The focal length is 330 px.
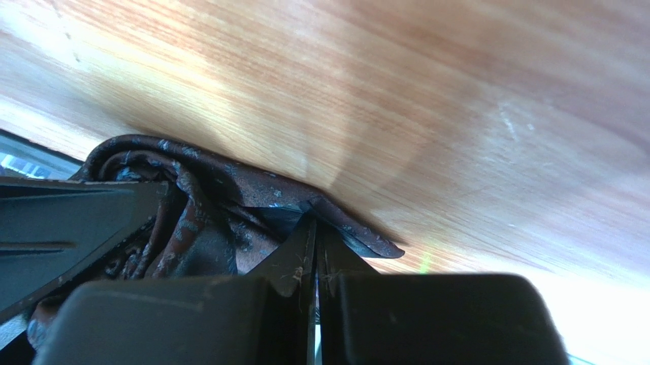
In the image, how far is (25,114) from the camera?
0.593 ft

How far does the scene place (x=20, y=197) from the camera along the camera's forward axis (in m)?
0.116

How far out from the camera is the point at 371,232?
13.0 cm

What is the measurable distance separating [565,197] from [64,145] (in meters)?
0.287

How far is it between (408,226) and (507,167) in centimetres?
6.0

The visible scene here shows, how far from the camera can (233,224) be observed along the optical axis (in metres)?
0.132

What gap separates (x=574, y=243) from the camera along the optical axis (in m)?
0.083

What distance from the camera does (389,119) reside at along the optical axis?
2.46 inches

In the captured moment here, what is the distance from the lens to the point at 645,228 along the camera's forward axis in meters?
0.066

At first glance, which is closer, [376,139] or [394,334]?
[394,334]

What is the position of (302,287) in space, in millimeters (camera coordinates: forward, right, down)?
(71, -4, 23)

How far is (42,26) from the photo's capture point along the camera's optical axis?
0.255 ft

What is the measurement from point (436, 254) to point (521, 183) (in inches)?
3.21

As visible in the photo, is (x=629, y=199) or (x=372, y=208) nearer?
(x=629, y=199)

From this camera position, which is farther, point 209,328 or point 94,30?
point 94,30

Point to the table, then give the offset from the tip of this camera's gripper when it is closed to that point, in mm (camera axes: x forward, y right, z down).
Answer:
(457, 114), offset (-95, 23, -28)

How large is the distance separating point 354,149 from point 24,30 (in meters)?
0.090

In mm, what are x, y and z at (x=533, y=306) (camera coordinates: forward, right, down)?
(32, 21, 12)
